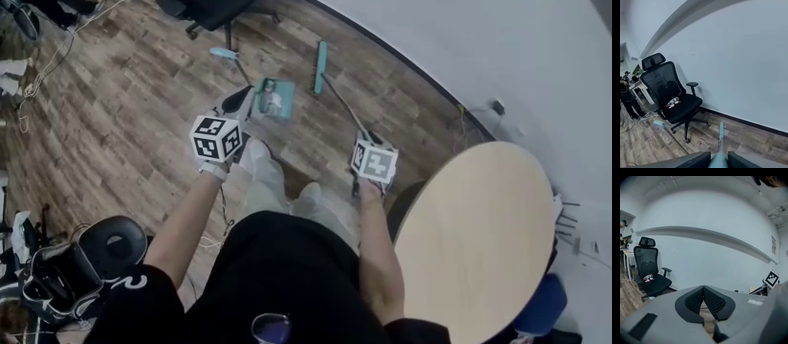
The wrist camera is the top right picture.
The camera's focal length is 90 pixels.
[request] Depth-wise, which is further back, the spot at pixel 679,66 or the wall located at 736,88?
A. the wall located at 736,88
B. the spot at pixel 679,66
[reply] B
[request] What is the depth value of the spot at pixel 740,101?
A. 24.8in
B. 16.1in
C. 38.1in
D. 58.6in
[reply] C
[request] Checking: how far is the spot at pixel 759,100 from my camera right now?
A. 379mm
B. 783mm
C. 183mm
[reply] B
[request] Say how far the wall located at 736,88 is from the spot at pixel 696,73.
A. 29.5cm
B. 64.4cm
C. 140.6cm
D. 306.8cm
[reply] B
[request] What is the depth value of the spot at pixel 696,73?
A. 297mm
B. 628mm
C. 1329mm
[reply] C
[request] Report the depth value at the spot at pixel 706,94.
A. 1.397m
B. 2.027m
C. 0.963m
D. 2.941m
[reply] A
